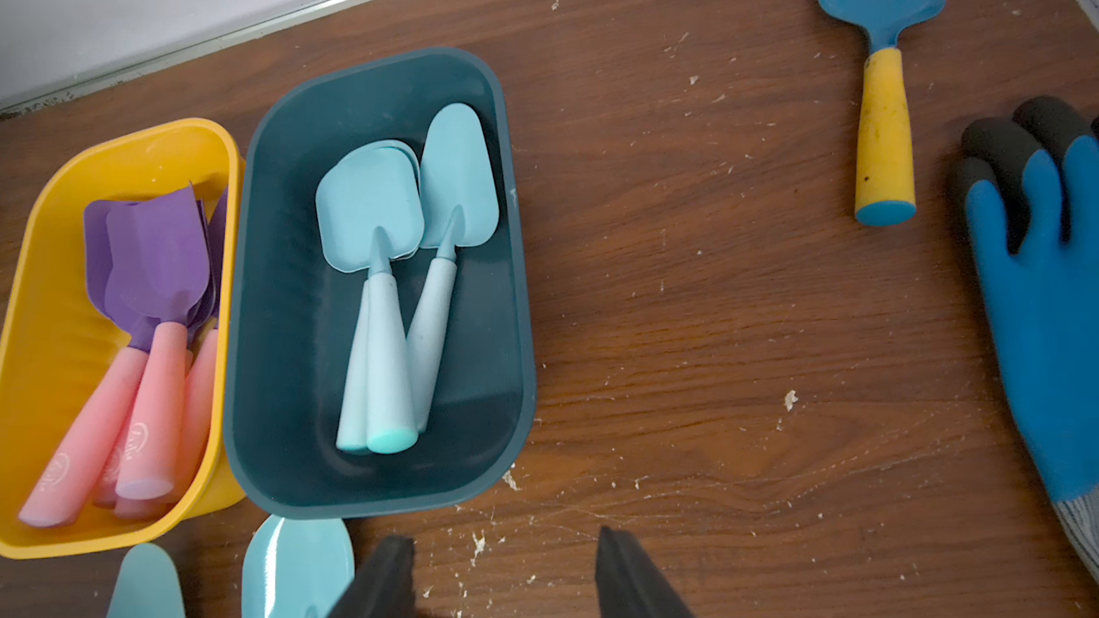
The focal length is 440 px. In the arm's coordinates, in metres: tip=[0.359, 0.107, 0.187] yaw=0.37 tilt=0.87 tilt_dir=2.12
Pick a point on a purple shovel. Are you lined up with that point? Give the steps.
Purple shovel: pixel (161, 264)
Where the gripper would land, going straight down: (558, 526)
Offset right in the image: about -0.277 m
Offset up in the image: about 0.159 m
Image right, in the arm's axes = (cos(yaw), sin(yaw)) = (cos(0.37), sin(0.37)) = (0.932, 0.362)
Image up, in the arm's axes = (-sin(yaw), cos(yaw)) = (-0.362, 0.932)
Move = offset right * image right + offset up * image up = -0.277 * (0.932, 0.362) + 0.159 * (-0.362, 0.932) = (-0.316, 0.048) m
New position = tip + move = (0.359, 0.107) + (-0.316, 0.048) = (0.043, 0.155) m
Length of the move = sqrt((-0.316)^2 + 0.048^2) = 0.320 m
Lined up (within 0.02 m)? 0.320 >= 0.02, so no
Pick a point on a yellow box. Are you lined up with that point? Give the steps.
Yellow box: pixel (60, 344)
Where the gripper would land, going straight down: (558, 526)
Offset right in the image: about -0.342 m
Offset up in the image: about 0.106 m
Image right, in the arm's axes = (cos(yaw), sin(yaw)) = (cos(0.37), sin(0.37)) = (0.932, 0.362)
Image up, in the arm's axes = (-sin(yaw), cos(yaw)) = (-0.362, 0.932)
Move = offset right * image right + offset up * image up = -0.342 * (0.932, 0.362) + 0.106 * (-0.362, 0.932) = (-0.357, -0.025) m
New position = tip + move = (0.359, 0.107) + (-0.357, -0.025) = (0.002, 0.082) m
Length of the move = sqrt((-0.357)^2 + (-0.025)^2) = 0.358 m
Lined up (within 0.02 m)? 0.358 >= 0.02, so no
